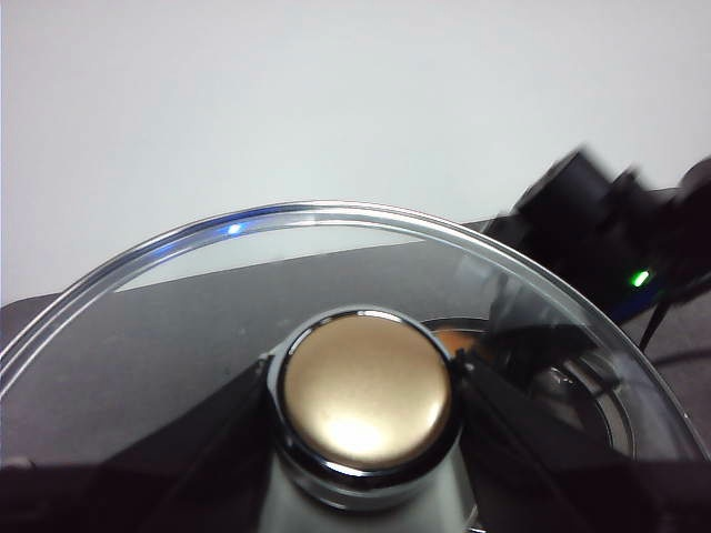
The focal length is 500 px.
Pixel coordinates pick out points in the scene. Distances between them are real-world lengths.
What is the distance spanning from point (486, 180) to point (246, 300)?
19.16 inches

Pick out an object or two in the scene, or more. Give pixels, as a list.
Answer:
- potato [458, 334]

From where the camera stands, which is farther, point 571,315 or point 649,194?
point 649,194

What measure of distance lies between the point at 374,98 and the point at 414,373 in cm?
72.5

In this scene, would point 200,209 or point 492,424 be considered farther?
point 200,209

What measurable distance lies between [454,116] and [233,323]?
480 mm

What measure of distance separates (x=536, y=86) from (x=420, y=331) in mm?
814

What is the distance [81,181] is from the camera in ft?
2.42

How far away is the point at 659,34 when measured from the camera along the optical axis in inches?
31.94

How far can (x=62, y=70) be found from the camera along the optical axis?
2.171 ft

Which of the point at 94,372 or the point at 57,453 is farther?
the point at 94,372

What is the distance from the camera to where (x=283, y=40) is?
2.303ft

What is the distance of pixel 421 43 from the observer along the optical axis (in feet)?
2.45

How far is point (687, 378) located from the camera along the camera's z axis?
622mm

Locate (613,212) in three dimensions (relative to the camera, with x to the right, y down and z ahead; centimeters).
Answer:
(15.9, -3.5, 32.3)

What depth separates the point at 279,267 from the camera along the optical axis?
29.15 inches

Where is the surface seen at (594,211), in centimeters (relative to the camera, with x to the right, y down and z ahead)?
(14.5, -3.5, 31.9)

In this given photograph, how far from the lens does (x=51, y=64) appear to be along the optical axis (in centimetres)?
65.7
